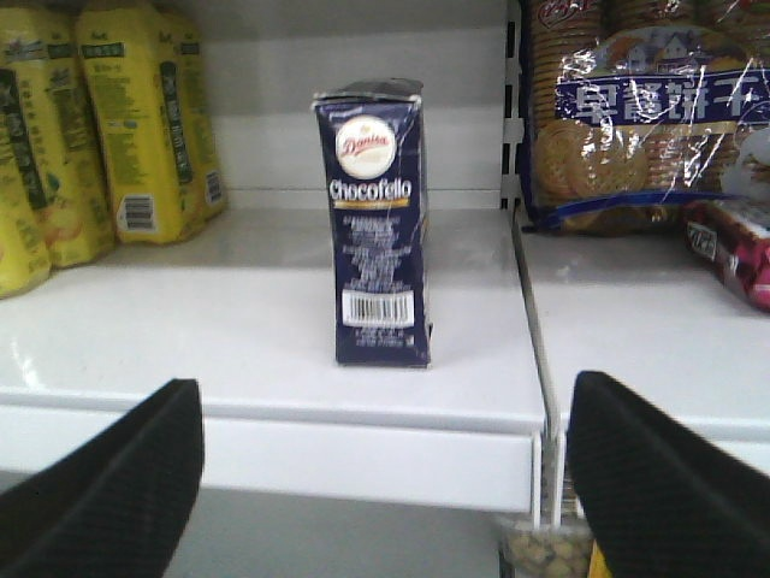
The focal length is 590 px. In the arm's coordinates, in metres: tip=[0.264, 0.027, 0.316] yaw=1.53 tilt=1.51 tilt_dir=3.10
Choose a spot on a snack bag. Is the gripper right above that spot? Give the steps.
Snack bag: pixel (124, 36)
Where the gripper would land: below the image
Offset right in the image ≈ -0.174 m
Offset up in the image ≈ 0.350 m
Image right, in the arm's axes = (cos(yaw), sin(yaw)) = (cos(1.53), sin(1.53)) = (0.041, 0.999)
Image up, in the arm's axes = (-sin(yaw), cos(yaw)) = (-0.999, 0.041)
Move = offset right × image right + offset up × image up = -0.174 × (0.041, 0.999) + 0.350 × (-0.999, 0.041) = (-0.357, -0.159) m
Target = tip + move = (0.264, 0.027) + (-0.357, -0.159) = (-0.093, -0.132) m
Distance to move = √((-0.357)² + (-0.159)²) = 0.391 m
Lined up (within 0.02 m)? 0.391 ≥ 0.02, so no
